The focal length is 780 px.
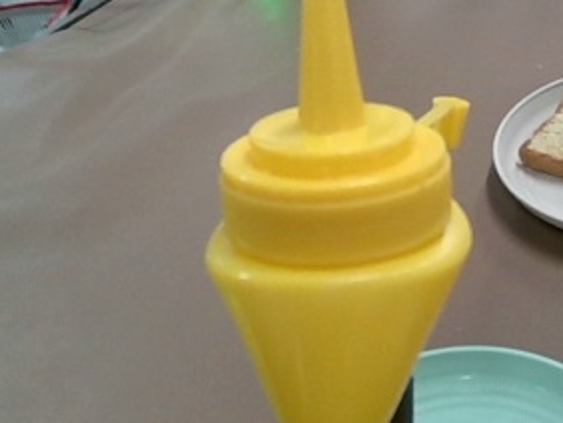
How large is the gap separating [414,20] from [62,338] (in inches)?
18.25

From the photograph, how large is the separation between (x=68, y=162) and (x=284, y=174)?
66.1cm

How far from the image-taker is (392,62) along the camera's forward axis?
29.01 inches

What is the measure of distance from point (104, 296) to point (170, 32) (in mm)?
432

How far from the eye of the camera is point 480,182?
56.5 centimetres

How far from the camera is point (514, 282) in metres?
0.481

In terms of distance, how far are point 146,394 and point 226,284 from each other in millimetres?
401

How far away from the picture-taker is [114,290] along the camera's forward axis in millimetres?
588

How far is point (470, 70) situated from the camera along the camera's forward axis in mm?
689

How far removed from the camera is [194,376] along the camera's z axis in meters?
0.502

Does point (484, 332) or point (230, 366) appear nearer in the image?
point (484, 332)

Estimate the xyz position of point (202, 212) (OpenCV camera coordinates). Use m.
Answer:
(-0.060, 0.000, 0.632)

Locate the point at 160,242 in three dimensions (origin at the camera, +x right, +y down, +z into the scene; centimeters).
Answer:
(-9.0, 2.2, 61.7)

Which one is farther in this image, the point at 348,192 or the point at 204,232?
the point at 204,232

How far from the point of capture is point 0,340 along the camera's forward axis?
1.906 feet

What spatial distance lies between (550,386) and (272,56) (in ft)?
1.674

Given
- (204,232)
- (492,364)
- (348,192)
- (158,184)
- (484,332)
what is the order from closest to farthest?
(348,192) < (492,364) < (484,332) < (204,232) < (158,184)

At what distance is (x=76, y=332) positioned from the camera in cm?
56.5

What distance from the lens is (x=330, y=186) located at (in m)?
0.113

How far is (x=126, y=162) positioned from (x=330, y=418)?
24.38 inches

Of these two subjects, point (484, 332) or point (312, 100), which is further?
point (484, 332)

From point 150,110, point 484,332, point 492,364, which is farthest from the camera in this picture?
point 150,110

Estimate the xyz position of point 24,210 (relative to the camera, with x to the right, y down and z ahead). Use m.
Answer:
(-0.216, -0.003, 0.706)
